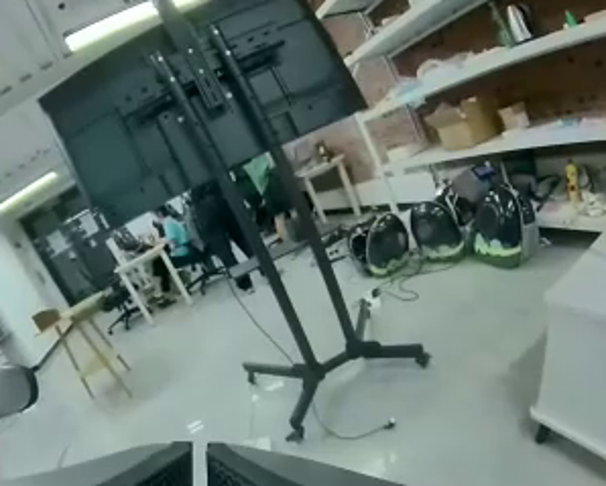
Query: Along the optical axis, what's the offset from the spot at (352, 273) to the spot at (385, 149)? Tell me briefly.
Result: Something like 0.93 meters.
Query: how far between the spot at (428, 167) and the spot at (385, 149)
Tell me briefly.
Result: About 0.53 meters apart.
Query: what depth is the spot at (232, 308) at
Tell me briefly.
Result: Looks like 2.63 meters.
Query: the depth at the spot at (354, 186)? Tell me briefly.
Result: 3.96 meters or so.
